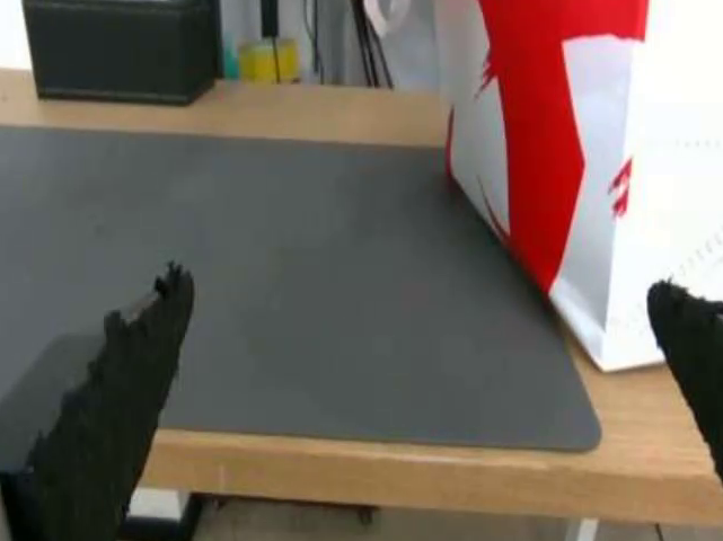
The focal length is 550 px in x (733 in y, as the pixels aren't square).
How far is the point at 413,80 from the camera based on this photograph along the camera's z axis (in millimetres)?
2985

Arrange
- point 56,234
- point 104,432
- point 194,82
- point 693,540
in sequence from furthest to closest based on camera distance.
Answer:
point 693,540, point 194,82, point 56,234, point 104,432

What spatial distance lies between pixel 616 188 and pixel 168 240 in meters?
0.304

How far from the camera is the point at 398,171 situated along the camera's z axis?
53.9 cm

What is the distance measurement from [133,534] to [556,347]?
4.002ft

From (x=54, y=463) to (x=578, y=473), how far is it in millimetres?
230

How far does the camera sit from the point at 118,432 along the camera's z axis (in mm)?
94

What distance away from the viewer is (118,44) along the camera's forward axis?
70.7 cm

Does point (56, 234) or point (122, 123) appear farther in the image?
point (122, 123)

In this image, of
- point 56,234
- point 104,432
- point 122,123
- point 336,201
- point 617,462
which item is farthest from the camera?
point 122,123

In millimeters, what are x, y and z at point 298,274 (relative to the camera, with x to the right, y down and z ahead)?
(-42, 2, 376)

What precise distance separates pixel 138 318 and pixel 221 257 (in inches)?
11.69

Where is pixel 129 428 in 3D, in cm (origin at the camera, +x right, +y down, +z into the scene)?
(-4.1, 2.1, 9.7)

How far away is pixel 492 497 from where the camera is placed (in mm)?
257

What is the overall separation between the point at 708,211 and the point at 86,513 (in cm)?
29.7

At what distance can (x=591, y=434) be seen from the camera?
0.262 meters

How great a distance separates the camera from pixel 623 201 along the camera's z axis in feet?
0.892

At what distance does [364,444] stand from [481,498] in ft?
0.193

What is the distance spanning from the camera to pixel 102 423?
0.089 m

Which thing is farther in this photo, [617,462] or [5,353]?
[5,353]

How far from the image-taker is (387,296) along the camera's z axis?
1.172 feet

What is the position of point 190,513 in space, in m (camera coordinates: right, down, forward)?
(-0.403, 0.432, 1.297)

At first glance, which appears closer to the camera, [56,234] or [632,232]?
[632,232]
